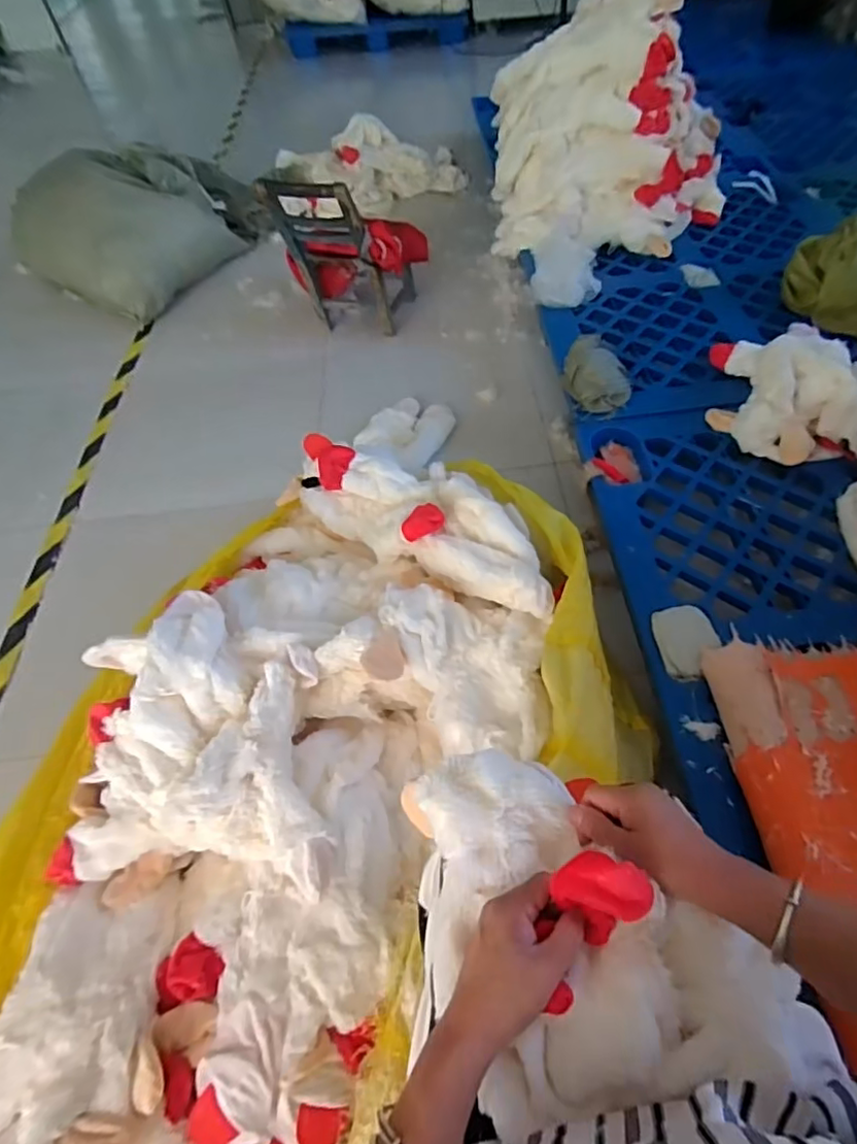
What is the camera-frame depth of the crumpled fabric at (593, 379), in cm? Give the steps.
Opposite edges: (596, 334), (596, 414)
True size across the view ≈ 18.3 cm
Size in the image = 414 - 334 = 80 px
Focal length ≈ 610 px
Depth = focal length · true size / size in the image = 610 · 18.3 / 80 = 139.5 cm
